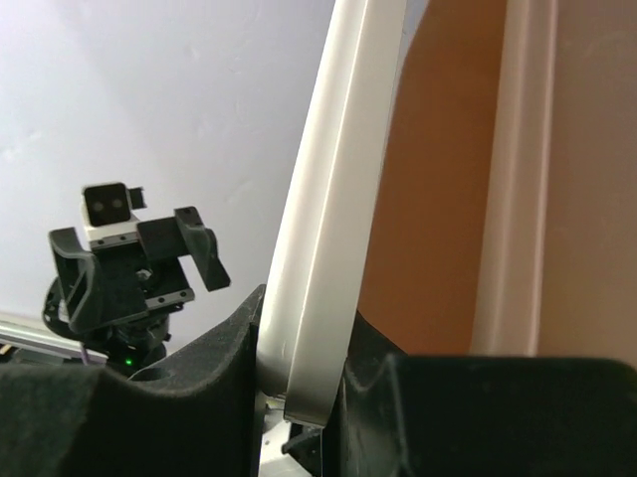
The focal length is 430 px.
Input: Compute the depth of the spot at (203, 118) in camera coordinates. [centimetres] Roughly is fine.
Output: 67 cm
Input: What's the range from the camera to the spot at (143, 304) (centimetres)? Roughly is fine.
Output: 38 cm
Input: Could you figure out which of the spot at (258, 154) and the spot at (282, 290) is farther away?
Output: the spot at (258, 154)
